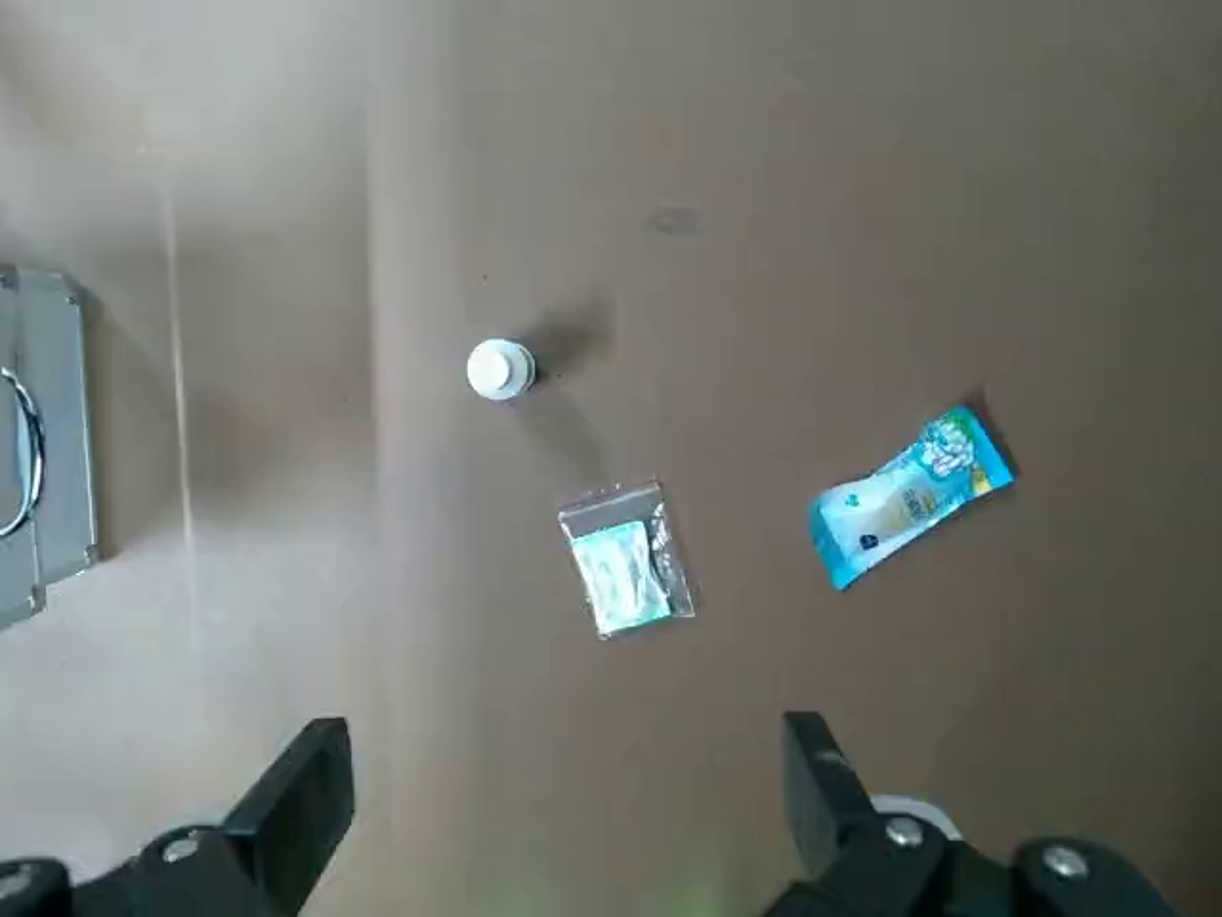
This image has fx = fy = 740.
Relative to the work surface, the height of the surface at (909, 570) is 0 mm.
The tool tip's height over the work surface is 481 mm.
